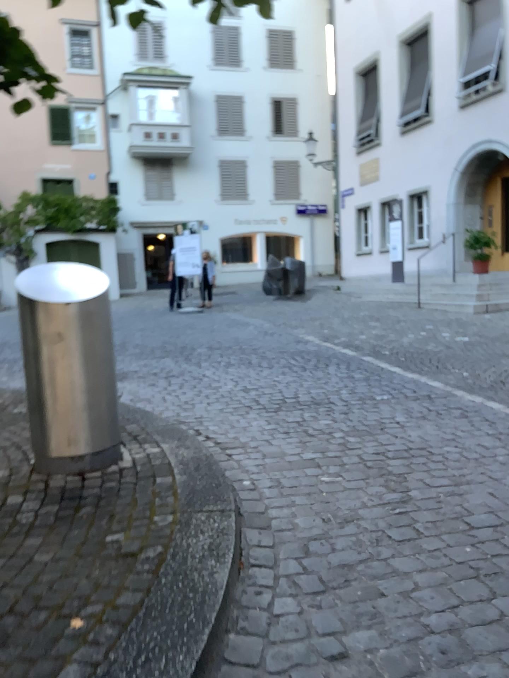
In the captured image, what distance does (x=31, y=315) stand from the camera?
316 cm

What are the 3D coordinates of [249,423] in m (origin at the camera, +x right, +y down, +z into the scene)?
(-0.03, 0.72, 4.45)

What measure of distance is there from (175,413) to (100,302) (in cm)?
168

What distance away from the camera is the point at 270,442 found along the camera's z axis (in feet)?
13.1

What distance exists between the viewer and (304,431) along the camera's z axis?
424 centimetres

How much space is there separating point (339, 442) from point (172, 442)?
1157 millimetres

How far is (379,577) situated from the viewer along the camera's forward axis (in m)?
2.31

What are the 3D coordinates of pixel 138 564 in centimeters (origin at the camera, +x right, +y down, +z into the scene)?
(-45, 91, 224)

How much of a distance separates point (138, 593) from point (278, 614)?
0.51 m

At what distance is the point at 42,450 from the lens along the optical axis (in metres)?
3.12

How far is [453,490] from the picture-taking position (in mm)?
3160

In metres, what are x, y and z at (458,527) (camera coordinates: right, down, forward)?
(0.98, 0.94, 2.74)

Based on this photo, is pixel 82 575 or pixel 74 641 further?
pixel 82 575

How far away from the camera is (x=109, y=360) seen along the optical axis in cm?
328

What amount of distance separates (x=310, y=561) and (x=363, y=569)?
0.72ft

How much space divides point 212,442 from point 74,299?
4.75ft

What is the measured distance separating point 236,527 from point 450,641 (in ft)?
3.29

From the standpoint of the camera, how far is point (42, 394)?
10.2 ft

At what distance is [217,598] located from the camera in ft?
6.53
